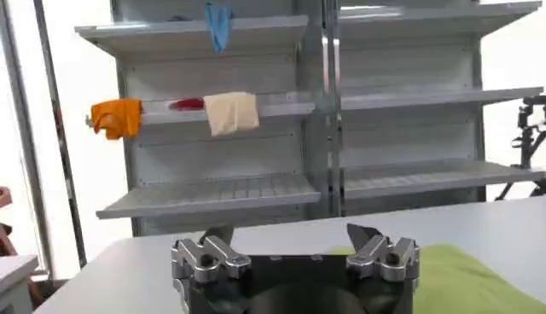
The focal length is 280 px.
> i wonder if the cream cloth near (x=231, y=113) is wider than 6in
yes
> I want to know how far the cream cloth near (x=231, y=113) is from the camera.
The cream cloth near (x=231, y=113) sits about 43.0in away.
